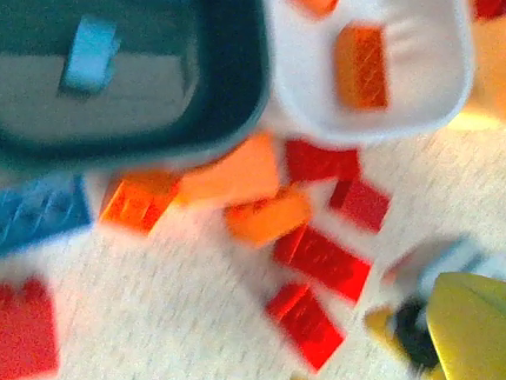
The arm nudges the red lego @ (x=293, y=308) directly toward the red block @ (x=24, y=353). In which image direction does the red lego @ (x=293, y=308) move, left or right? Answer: left
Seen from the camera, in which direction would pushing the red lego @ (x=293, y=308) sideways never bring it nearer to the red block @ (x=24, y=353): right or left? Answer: right
